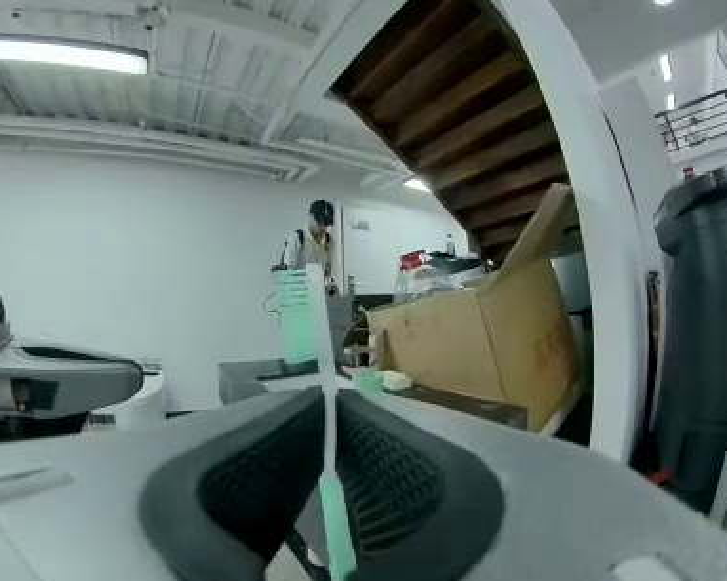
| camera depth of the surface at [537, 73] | 0.683 m. |
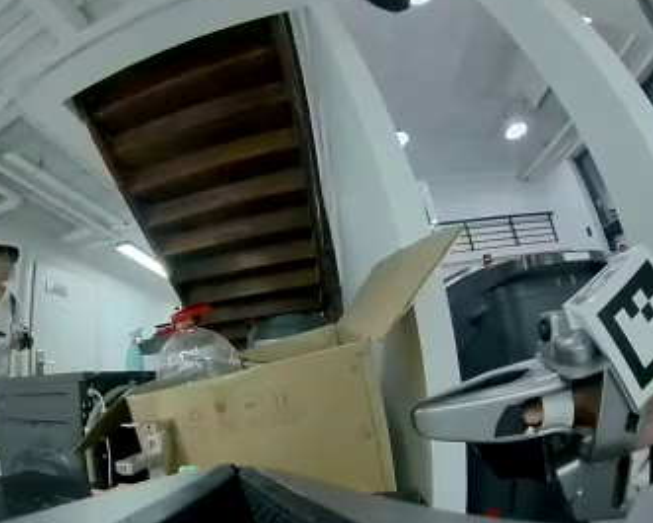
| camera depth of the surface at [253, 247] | 2.206 m. |
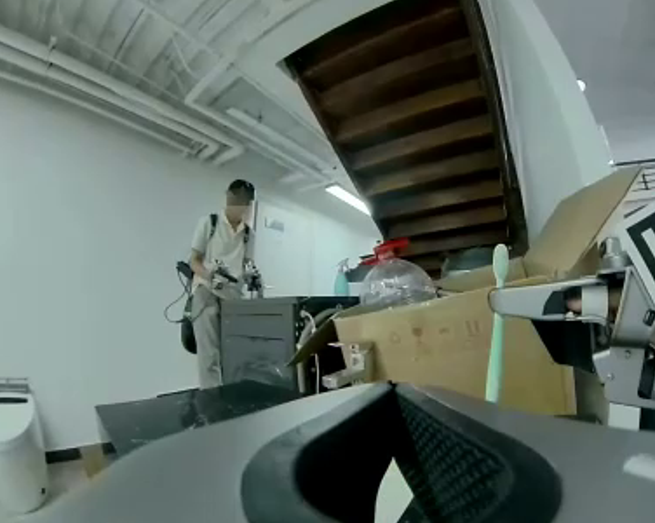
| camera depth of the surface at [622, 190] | 0.272 m. |
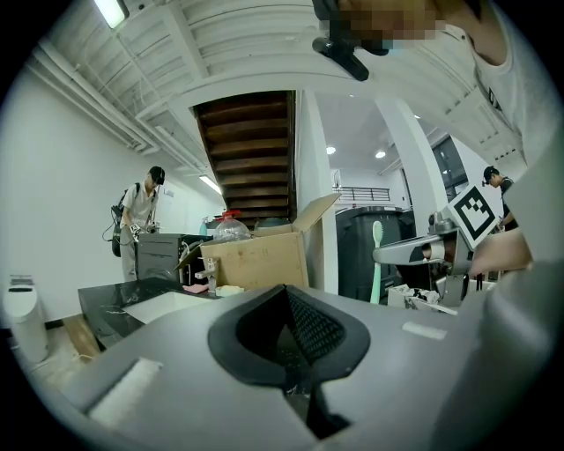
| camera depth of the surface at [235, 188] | 2.199 m. |
